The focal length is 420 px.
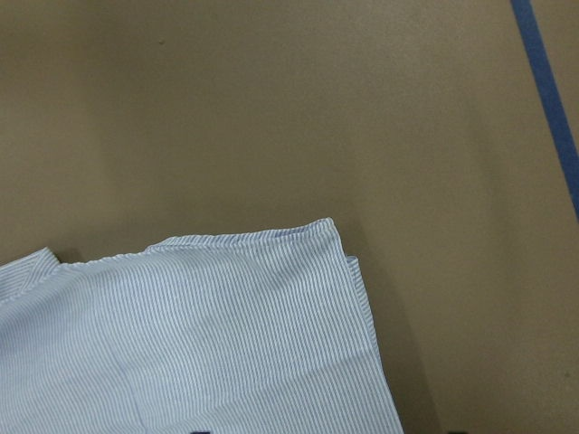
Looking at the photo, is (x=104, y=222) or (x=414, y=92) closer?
(x=414, y=92)

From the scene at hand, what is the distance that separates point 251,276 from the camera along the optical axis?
0.26 metres

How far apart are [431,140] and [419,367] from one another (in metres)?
0.14

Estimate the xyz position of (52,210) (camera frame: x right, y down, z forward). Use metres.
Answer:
(-0.170, -0.004, 0.297)

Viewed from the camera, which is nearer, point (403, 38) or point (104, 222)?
point (403, 38)

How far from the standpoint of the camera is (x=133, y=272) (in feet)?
0.90

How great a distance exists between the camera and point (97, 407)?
0.28 metres

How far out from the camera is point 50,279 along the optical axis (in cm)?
29.2

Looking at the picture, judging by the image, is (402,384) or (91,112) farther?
(91,112)

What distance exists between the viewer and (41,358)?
29.0 cm

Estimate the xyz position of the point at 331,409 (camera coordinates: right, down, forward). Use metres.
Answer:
(0.025, 0.116, 0.251)

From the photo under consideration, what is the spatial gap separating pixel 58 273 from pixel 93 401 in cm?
9.1

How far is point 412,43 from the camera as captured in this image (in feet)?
0.83

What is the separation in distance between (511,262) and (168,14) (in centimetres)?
26.9

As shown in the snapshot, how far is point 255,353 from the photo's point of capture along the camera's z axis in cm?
25.9

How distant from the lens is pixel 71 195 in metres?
0.29

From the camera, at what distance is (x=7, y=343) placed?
0.30 m

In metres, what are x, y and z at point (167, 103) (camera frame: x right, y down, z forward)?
(-0.083, -0.076, 0.282)

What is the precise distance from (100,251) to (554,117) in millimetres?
298

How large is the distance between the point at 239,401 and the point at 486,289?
0.540 feet

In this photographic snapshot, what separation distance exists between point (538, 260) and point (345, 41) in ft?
0.57
